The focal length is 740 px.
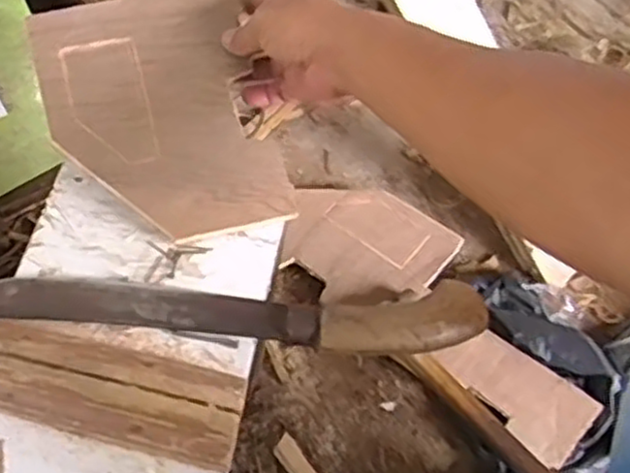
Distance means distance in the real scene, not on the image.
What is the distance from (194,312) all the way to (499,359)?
0.422 m

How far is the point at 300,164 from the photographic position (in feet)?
3.162

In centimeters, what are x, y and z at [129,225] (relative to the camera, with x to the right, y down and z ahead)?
(-13.7, -0.8, 52.5)

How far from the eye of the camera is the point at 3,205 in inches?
32.50

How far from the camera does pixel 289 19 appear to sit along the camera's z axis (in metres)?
0.483

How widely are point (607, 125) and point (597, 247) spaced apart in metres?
0.054

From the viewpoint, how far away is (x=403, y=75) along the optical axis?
42.6 cm

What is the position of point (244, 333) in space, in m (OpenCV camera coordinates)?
(-0.049, 0.065, 0.498)

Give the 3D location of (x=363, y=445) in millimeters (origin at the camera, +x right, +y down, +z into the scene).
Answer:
(44, 213, 792)

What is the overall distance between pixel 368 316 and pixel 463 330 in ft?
0.214

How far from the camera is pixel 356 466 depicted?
2.559 ft

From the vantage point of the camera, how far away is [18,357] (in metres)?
0.438

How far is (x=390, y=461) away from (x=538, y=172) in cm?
49.4

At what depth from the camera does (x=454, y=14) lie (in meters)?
0.750

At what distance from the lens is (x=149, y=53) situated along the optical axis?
541 millimetres

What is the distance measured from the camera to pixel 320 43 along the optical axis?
1.568 ft

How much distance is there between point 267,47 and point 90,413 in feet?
0.891
